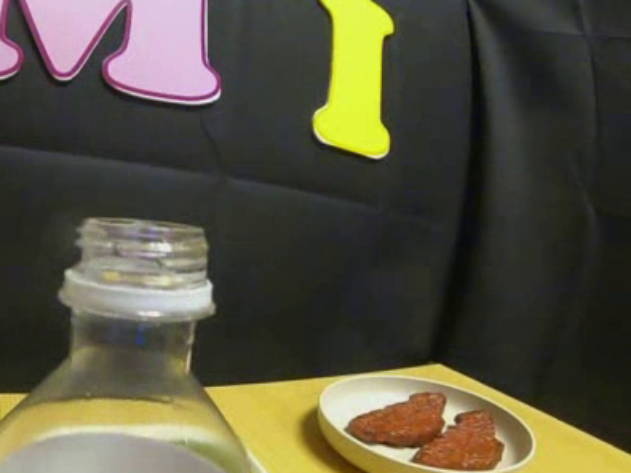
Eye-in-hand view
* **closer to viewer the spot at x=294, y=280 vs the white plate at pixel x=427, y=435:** The white plate at pixel x=427, y=435.
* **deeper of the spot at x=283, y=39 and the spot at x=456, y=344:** The spot at x=456, y=344.
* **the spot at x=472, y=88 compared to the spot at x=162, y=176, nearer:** The spot at x=162, y=176.
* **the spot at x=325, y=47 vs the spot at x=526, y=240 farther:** The spot at x=526, y=240.
